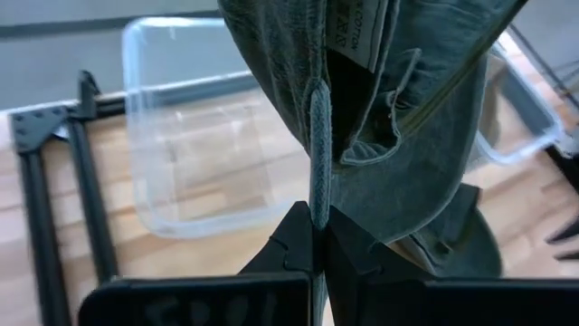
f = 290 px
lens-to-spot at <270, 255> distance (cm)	6.7
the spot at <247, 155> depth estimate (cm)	46.3
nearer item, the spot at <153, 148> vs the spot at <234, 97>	spot at <153, 148>
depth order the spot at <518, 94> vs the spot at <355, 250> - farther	spot at <518, 94>
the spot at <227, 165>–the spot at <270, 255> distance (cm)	39.3
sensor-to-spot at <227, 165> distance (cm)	44.8
